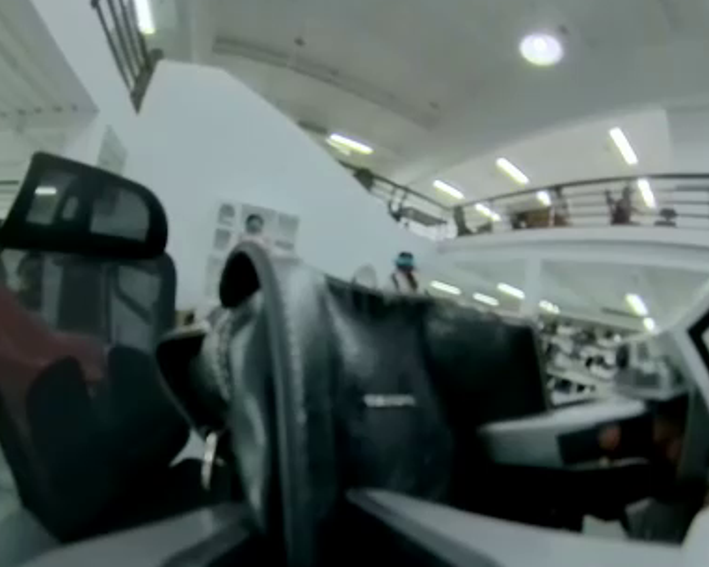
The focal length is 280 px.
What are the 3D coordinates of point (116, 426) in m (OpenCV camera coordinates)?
(-0.452, 0.249, 0.370)

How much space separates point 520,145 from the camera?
5109 millimetres

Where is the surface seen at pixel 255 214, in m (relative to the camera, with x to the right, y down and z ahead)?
(-1.025, -0.763, 2.925)

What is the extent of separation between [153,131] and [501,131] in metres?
5.568

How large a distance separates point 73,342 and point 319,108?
6.384 m

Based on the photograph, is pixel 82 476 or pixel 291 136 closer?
pixel 82 476

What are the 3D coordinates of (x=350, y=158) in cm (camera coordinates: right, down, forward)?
(-4.4, -268.9, 607.1)

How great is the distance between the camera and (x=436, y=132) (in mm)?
5920

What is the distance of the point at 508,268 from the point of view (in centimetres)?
477.7

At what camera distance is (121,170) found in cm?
235.5

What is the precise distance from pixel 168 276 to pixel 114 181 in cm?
25.9

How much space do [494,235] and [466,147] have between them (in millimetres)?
2242

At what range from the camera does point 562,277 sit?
417.5 cm

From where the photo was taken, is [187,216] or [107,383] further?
[187,216]

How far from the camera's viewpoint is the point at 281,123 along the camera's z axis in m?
3.145

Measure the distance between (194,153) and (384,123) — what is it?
4.405m

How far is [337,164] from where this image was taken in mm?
3488

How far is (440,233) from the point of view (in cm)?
630.5

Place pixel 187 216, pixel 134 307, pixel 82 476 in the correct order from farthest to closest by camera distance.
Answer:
pixel 187 216 → pixel 134 307 → pixel 82 476

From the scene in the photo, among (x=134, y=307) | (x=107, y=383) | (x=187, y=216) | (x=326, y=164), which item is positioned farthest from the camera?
(x=326, y=164)

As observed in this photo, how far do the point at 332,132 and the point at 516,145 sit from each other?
12.127ft

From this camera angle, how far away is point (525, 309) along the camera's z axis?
4.197 meters
